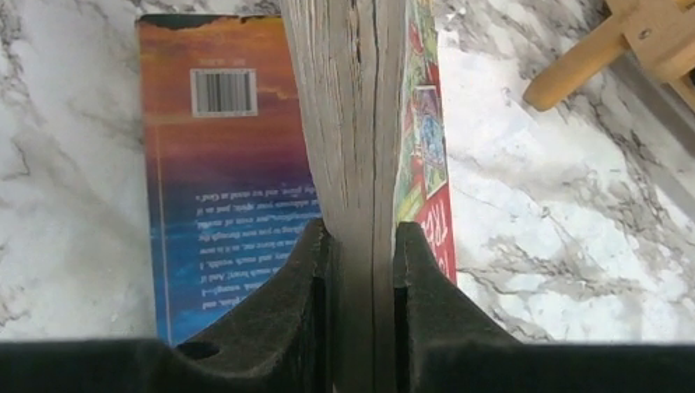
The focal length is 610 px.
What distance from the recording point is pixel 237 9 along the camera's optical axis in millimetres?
321

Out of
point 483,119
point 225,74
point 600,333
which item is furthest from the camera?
point 600,333

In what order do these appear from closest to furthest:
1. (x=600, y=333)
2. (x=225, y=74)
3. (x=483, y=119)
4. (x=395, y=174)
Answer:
(x=395, y=174)
(x=225, y=74)
(x=483, y=119)
(x=600, y=333)

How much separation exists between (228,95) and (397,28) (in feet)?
0.619

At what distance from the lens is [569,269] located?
39.5cm

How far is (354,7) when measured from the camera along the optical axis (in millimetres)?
121

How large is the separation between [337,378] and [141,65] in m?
0.211

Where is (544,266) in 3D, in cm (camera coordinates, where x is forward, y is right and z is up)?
(38.9, 12.8, -4.5)

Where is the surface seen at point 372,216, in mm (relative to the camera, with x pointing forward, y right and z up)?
(120, 5, -4)

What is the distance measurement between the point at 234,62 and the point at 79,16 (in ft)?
0.256

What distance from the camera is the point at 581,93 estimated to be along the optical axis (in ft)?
1.293

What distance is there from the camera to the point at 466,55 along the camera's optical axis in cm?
36.6

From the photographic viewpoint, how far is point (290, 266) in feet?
0.370

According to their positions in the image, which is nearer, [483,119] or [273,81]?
[273,81]

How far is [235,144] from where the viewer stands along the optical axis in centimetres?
29.7

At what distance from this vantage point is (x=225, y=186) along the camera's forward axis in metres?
0.297

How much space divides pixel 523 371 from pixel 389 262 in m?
0.086

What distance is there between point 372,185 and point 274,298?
34 millimetres

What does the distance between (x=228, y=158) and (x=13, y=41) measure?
0.369 ft

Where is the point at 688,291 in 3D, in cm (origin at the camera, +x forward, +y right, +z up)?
(43.1, 25.1, -7.0)

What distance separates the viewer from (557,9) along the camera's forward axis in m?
0.386

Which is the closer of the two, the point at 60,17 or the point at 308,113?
the point at 308,113

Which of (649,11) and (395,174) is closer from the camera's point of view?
(395,174)
